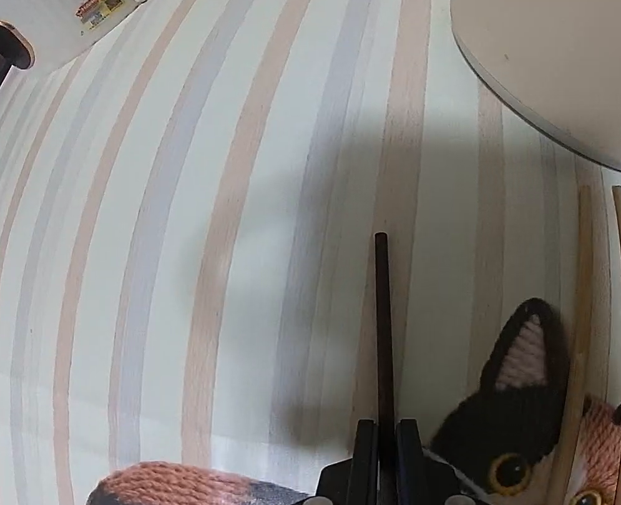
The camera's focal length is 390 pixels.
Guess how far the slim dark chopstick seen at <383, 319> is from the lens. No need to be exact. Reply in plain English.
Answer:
The distance from the camera to the slim dark chopstick seen at <383, 319> comes out to 5 inches.
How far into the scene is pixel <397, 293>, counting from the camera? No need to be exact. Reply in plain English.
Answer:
From the look of it, pixel <397, 293> is 5 inches from the camera.
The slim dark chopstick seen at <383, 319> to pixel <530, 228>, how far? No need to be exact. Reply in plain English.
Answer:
In the real scene, the slim dark chopstick seen at <383, 319> and pixel <530, 228> are separated by 3 inches, point to point.
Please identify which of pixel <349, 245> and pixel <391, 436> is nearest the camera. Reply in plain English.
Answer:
Depth-wise, of pixel <349, 245> and pixel <391, 436>, the nearer is pixel <391, 436>.
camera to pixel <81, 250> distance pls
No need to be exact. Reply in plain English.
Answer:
From the viewpoint of this photo, pixel <81, 250> is 6 inches away.
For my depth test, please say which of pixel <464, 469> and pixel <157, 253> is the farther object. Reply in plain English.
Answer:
Measured from the camera, the farther of pixel <464, 469> and pixel <157, 253> is pixel <157, 253>.
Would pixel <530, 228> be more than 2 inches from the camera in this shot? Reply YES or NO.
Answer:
YES
